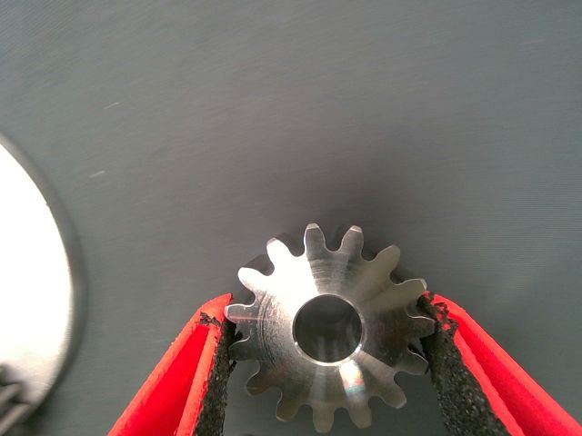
Check whether point (364, 74) lies at a greater depth than point (249, 323).
Yes
Is point (322, 422) nearer the camera than point (108, 54) is?
Yes
What's the camera depth reading for point (27, 275), in mm? Roughly is fine. Just the number.
114
How far does the camera sit from point (18, 300), in mm? Roughly is fine. Just the number.
114
